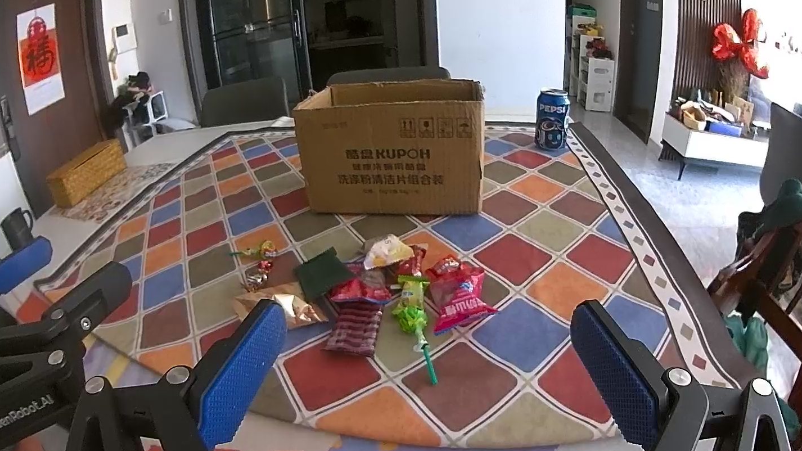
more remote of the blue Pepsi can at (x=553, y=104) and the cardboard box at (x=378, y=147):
blue Pepsi can
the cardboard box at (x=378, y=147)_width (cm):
22.7
